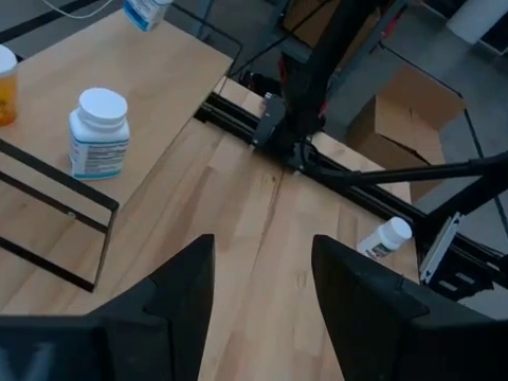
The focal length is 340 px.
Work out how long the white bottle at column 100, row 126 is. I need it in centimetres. 8.8cm.
